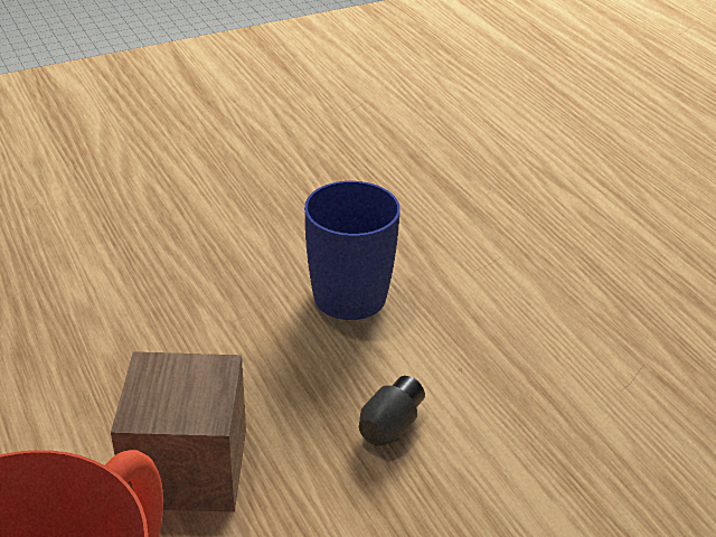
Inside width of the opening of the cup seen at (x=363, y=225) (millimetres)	43
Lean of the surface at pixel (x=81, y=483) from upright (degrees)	2
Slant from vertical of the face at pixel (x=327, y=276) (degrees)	5
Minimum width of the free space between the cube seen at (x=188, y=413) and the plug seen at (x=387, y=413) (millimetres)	50
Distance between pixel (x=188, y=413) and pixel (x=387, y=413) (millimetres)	87
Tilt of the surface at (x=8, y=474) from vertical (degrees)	1
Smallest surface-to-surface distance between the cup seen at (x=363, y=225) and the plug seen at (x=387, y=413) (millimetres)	55
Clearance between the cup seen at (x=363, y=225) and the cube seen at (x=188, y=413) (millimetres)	81
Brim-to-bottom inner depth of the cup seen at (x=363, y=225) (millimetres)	47
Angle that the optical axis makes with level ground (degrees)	38
